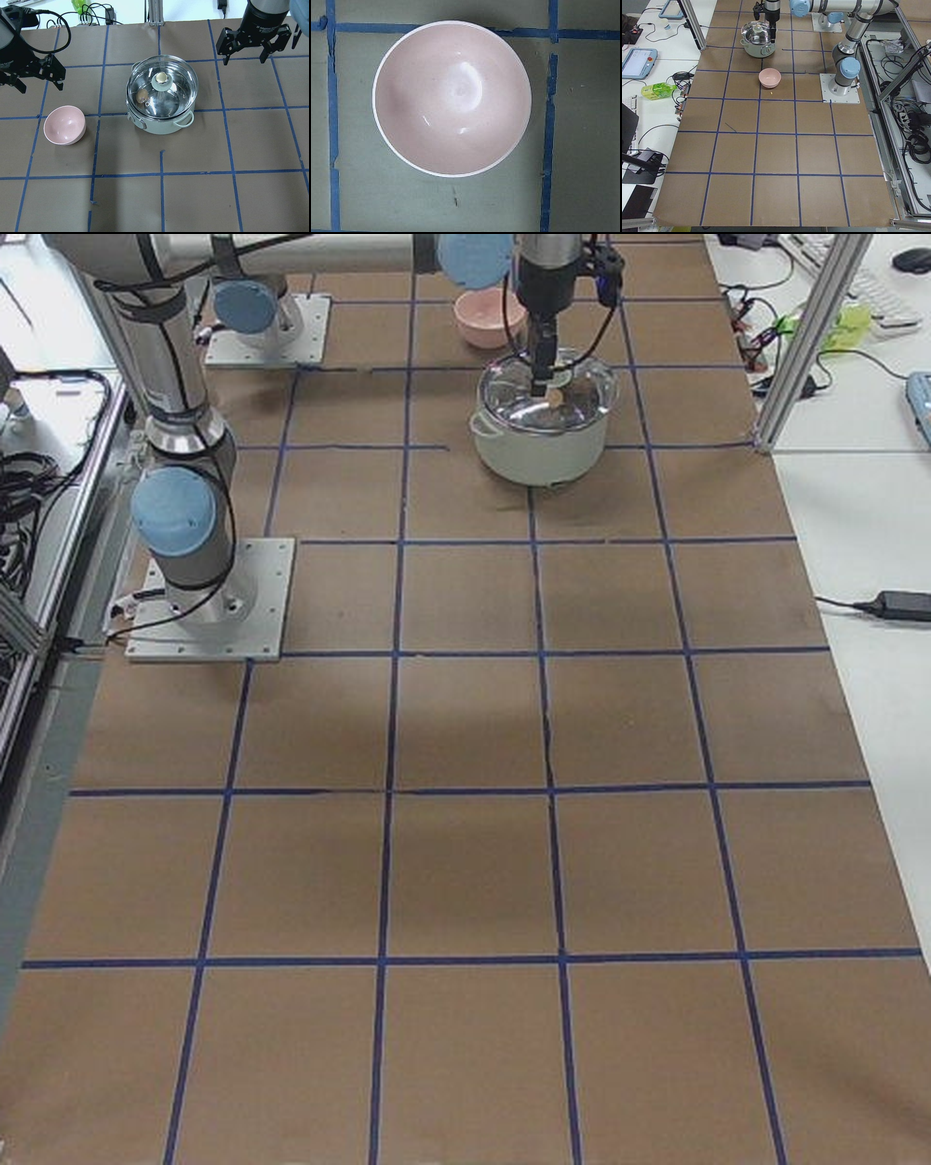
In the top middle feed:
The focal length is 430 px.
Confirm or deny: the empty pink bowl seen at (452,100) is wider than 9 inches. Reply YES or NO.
NO
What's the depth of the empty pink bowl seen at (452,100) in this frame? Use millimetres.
468 millimetres
